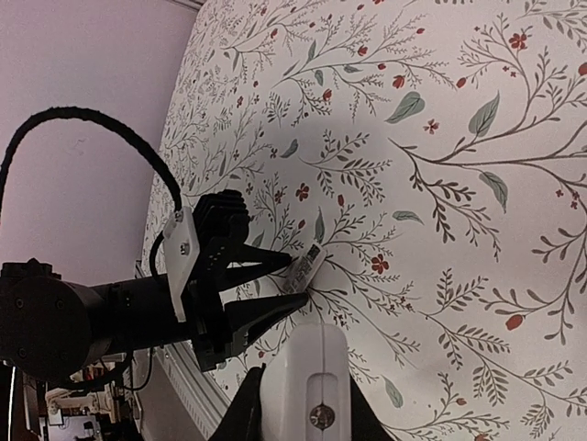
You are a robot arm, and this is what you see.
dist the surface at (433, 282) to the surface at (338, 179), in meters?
Looks like 0.11 m.
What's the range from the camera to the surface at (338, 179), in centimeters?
That's 25 cm.
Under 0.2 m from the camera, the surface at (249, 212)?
no
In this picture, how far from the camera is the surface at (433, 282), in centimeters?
Depth: 18 cm.
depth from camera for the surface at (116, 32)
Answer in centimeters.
Its depth is about 61 cm.
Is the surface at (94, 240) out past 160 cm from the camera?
no
